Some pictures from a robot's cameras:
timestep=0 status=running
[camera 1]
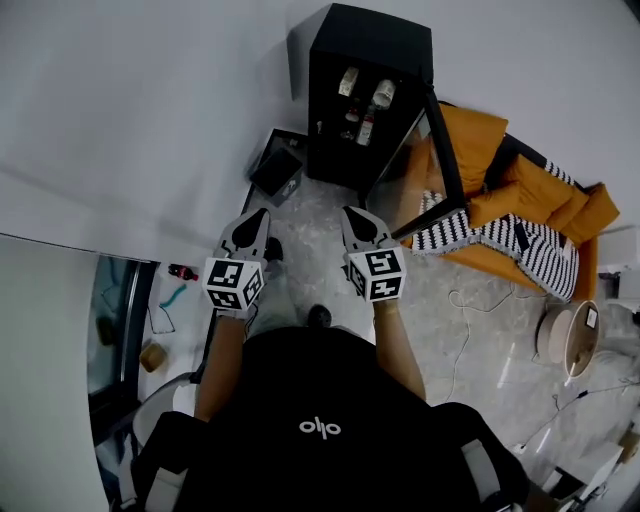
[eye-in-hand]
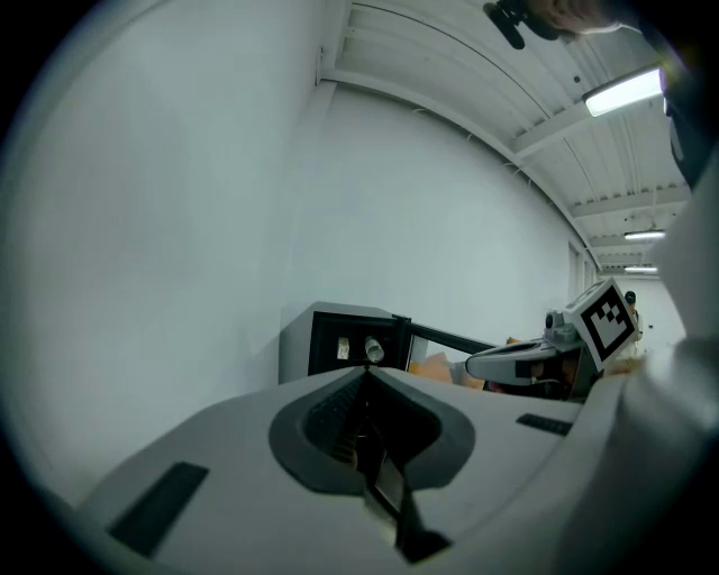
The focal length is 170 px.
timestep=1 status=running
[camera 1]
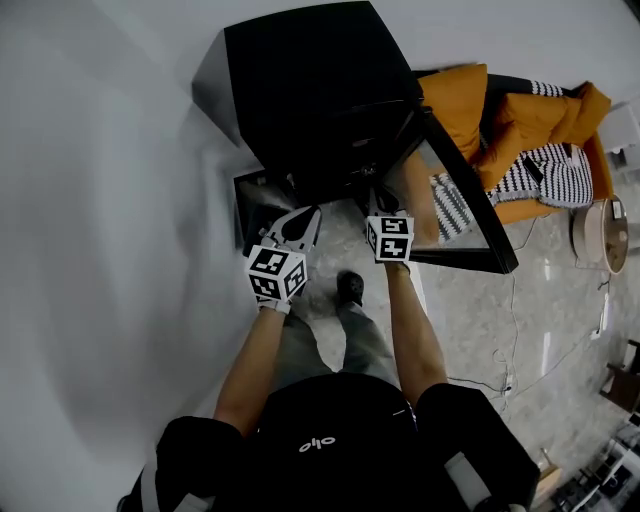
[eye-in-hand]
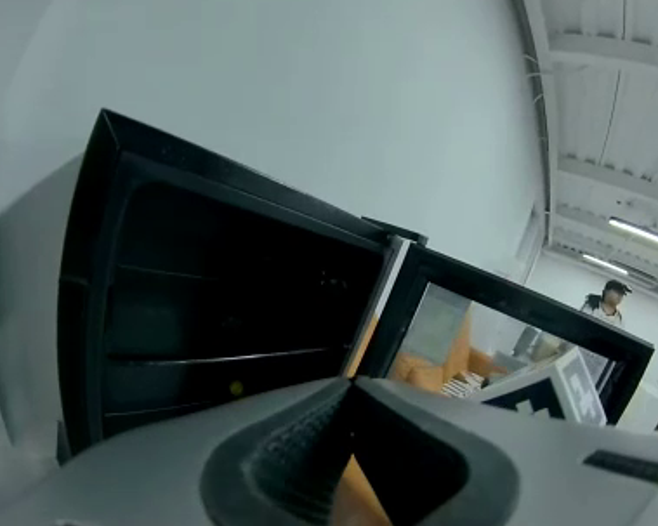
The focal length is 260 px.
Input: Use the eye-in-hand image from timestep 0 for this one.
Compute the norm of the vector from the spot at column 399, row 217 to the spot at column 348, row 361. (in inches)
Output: That's roughly 35.5 in.
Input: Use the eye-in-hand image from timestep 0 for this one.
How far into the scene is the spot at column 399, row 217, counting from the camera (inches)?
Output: Somewhere near 41.5 in.
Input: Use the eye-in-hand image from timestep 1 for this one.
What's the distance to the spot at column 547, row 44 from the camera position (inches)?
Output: Roughly 42.7 in.
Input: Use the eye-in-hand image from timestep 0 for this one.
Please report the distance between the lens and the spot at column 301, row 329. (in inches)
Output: Close to 36.4 in.
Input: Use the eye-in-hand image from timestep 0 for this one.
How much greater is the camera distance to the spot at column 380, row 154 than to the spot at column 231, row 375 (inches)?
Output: My estimate is 17.3 in.
